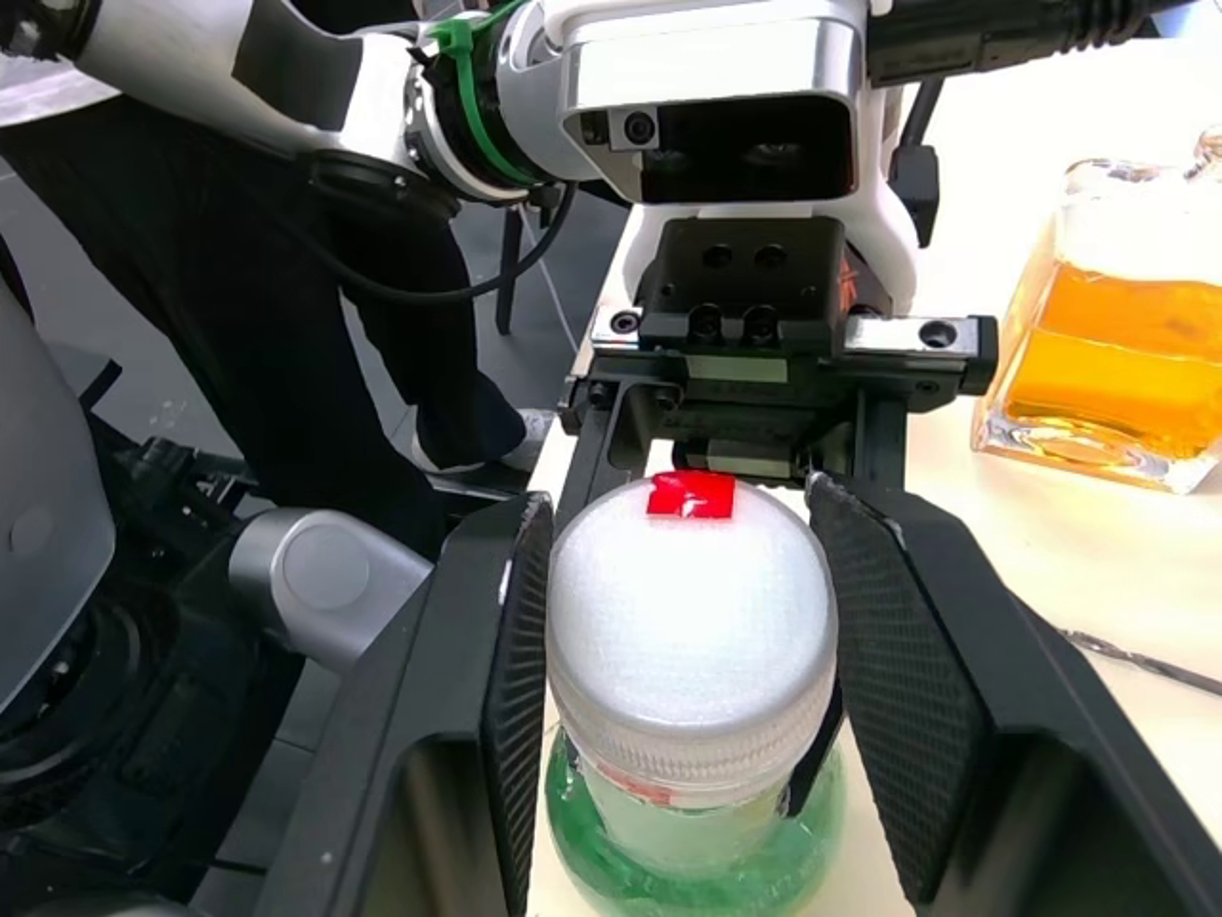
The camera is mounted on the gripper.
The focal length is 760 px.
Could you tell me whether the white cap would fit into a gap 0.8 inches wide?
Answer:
no
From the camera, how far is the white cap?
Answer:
3.5 inches
